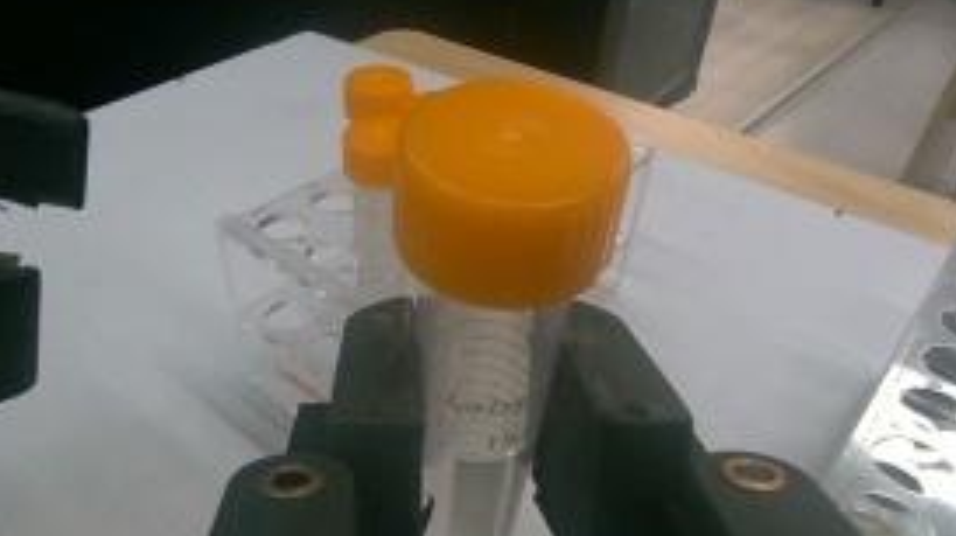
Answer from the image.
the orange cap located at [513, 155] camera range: 59 millimeters
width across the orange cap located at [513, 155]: 18 millimeters
